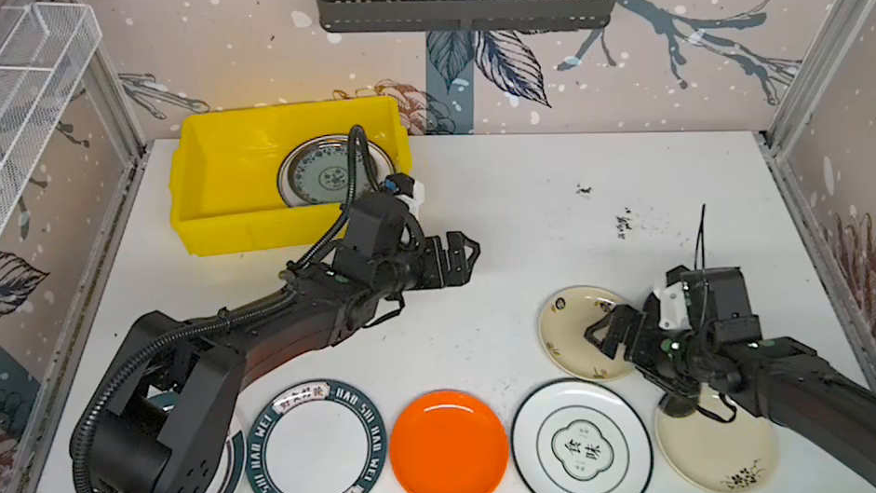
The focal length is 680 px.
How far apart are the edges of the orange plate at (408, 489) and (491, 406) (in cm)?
14.9
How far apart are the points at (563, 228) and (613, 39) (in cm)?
33.3
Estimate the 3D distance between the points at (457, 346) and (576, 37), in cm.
55.6
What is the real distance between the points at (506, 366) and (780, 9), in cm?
72.7
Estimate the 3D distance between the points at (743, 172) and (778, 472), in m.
0.551
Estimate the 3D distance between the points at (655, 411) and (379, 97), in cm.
69.4
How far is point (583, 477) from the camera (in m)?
0.849
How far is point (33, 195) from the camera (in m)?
1.007
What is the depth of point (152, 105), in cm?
123.7
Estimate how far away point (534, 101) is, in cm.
124.0
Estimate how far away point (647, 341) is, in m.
0.811
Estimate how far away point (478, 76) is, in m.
1.206
